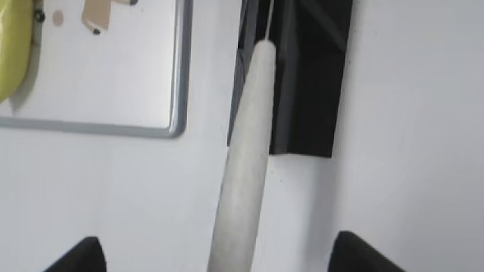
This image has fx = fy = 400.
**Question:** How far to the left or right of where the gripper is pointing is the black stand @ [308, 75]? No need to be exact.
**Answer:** 7 centimetres to the right

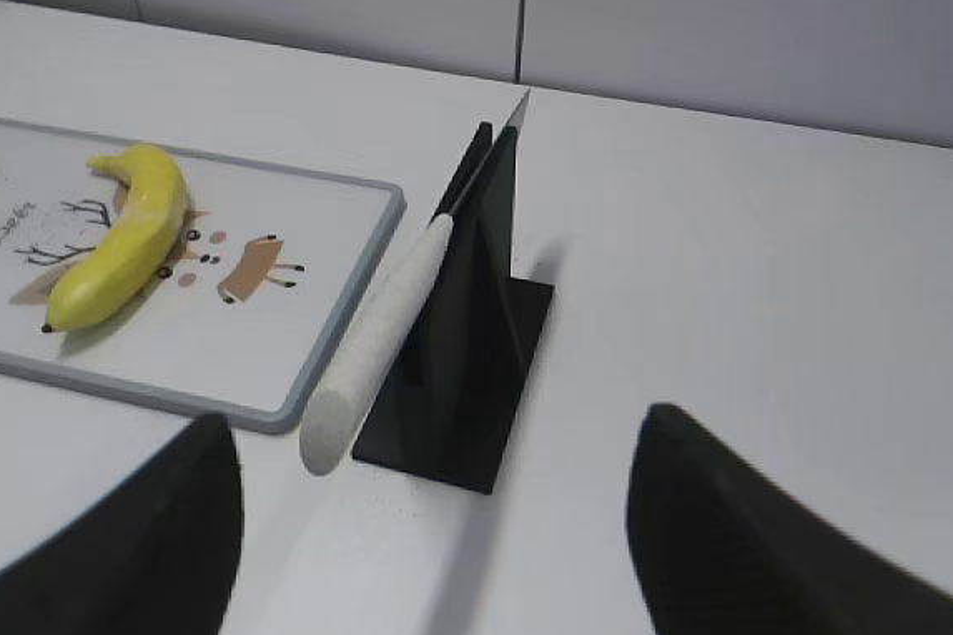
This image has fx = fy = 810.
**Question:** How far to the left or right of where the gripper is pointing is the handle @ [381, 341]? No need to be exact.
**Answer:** 2 centimetres to the left

